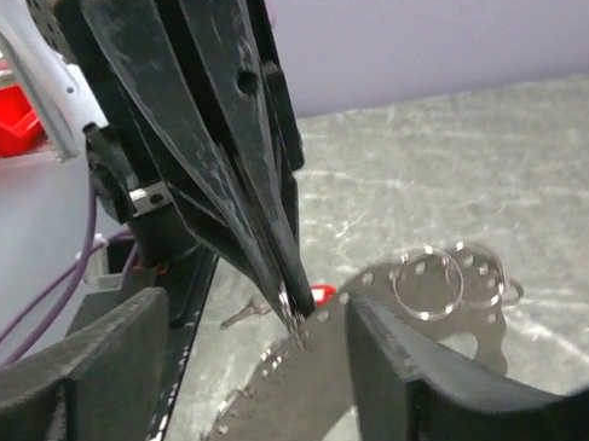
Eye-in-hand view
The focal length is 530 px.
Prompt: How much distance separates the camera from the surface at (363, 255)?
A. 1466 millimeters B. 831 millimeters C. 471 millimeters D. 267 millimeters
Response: C

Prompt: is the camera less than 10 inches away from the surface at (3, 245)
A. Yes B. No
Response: B

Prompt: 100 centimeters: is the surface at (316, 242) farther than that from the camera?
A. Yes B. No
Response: B

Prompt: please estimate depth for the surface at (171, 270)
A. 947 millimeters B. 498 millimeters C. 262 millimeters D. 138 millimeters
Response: B

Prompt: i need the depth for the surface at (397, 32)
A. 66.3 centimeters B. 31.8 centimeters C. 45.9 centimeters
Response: A

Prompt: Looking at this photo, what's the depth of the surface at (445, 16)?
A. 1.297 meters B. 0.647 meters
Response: B

